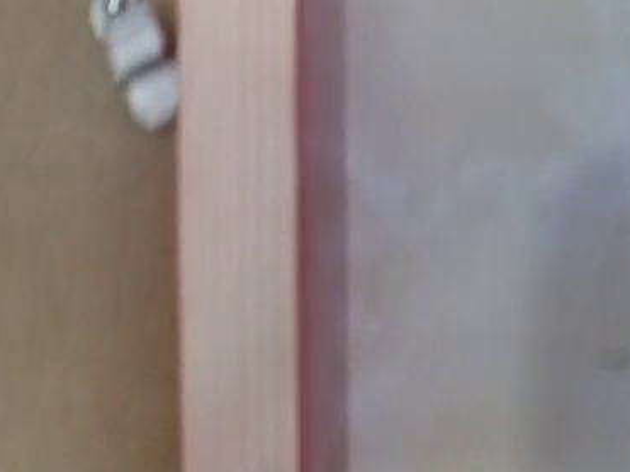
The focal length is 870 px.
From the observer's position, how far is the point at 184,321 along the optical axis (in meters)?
0.121

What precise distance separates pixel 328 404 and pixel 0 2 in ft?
0.259

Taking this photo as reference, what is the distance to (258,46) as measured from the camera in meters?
0.118

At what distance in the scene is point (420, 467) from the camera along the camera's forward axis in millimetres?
131

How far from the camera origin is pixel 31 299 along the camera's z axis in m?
0.126

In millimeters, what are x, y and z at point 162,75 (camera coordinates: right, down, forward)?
(-22, -23, 123)

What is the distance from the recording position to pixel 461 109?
13.0 cm

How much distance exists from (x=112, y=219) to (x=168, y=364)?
2.3 cm

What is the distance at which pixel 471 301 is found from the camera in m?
0.130

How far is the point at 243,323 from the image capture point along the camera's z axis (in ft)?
0.391

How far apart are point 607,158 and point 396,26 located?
0.126 ft

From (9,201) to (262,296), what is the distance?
1.65 inches

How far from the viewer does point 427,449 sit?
0.430 ft

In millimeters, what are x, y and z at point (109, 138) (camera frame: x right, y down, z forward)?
(-30, -14, 125)

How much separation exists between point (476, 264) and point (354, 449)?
0.034 meters

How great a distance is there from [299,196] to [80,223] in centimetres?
3.3

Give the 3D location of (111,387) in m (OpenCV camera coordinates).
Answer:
(-0.030, 0.023, 0.126)

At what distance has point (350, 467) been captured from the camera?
13.1cm
